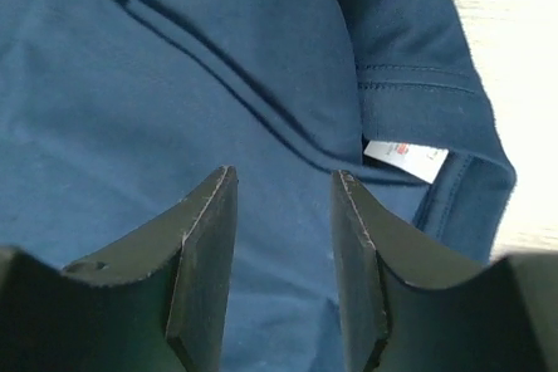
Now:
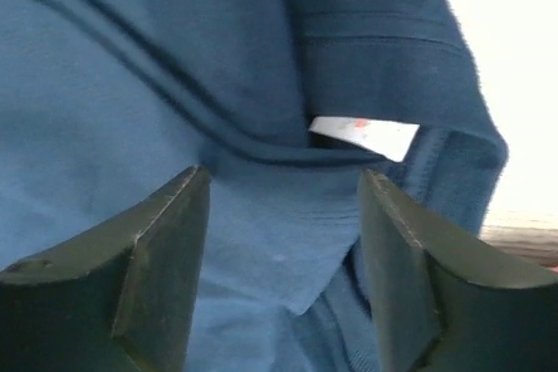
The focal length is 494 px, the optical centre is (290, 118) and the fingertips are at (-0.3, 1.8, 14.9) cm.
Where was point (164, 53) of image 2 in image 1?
[263, 88]
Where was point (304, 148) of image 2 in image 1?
[357, 166]
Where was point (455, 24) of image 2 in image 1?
[478, 78]
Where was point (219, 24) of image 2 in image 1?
[308, 70]
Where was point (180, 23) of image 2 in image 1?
[278, 68]
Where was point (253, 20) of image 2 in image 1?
[333, 69]
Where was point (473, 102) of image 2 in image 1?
[488, 135]
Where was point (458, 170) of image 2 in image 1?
[477, 190]
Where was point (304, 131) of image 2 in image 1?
[361, 152]
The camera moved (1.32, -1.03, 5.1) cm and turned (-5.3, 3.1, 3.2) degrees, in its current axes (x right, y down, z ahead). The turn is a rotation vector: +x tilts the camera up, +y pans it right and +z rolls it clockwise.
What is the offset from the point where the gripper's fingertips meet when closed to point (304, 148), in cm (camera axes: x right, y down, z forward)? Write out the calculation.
Same point in image 1: (357, 166)
Lens distortion: small
Without the rotation = (357, 166) rotated by (5.3, -3.1, -3.2) degrees = (331, 117)
Disparity in y = 117 - 148 = -31 px
Pixels from centre = 117 - 118 = -1 px
Depth = (focal length · move down - pixels from centre · move ahead) / disparity = (494 · (-1.03) - (-1) · 5.1) / (-31) = (-508.82 - (-5.1)) / (-31) = -503.72 / (-31) = 16.2 cm
Right of the camera = (x - centre x) · depth / focal length = (304 - 290) · 16.2 / 494 = 0.5 cm
Down from the camera = (y - centre y) · depth / focal length = (148 - 118) · 16.2 / 494 = 1.0 cm
From the fingertips = (right, down, depth) - fingertips = (0.5, 1.0, 16.2) - (-0.3, 1.8, 14.9) = (0.8, -0.8, 1.3) cm
Between the fingers? maybe
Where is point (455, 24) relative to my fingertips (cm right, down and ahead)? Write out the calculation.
Same point in image 1: (478, 78)
Lens distortion: small
Without the rotation = (478, 78) rotated by (5.3, -3.1, -3.2) degrees = (446, 23)
Disparity in x = 446 - 455 = -9 px, too small to triangulate
Estimated depth ≈ 14.3 cm
Right of the camera = (x - centre x) · depth / focal length = (455 - 290) · 14.3 / 494 = 4.8 cm
Down from the camera = (y - centre y) · depth / focal length = (24 - 118) · 14.3 / 494 = -2.7 cm
From the fingertips = (right, down, depth) - fingertips = (4.8, -2.7, 14.3) - (-0.3, 1.8, 14.9) = (5.1, -4.5, -0.6) cm
Between the fingers? no
